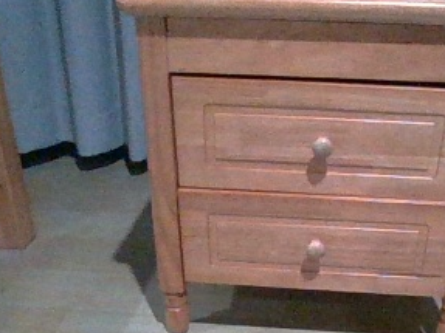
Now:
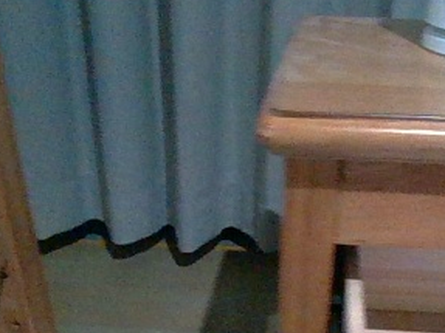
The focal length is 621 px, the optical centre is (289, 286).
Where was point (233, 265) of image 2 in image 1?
hidden
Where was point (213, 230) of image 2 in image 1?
hidden
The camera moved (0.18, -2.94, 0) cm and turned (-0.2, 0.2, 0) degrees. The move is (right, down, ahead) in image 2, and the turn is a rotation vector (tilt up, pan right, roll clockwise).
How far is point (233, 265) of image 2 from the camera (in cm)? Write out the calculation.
Same point in image 1: hidden, so can't triangulate
Depth by eye: about 123.8 cm
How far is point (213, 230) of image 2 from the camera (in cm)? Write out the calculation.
Same point in image 1: hidden, so can't triangulate
Depth by eye: about 116.2 cm
